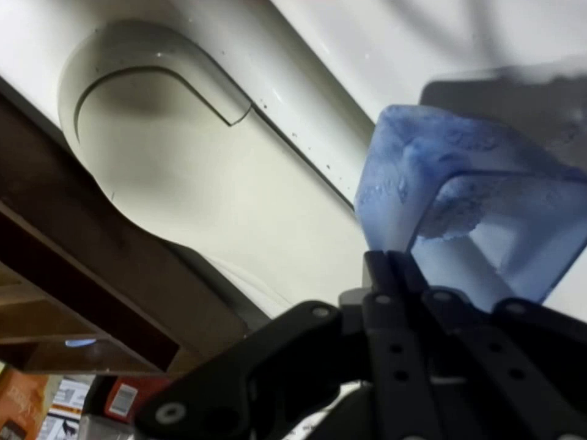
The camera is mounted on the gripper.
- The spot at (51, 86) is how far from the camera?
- 24.8 centimetres
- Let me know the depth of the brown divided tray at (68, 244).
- 28.3 centimetres
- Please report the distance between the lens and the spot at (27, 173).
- 26.8 centimetres
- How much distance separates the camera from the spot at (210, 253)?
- 31.5 centimetres
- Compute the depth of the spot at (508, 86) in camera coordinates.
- 19.0 centimetres
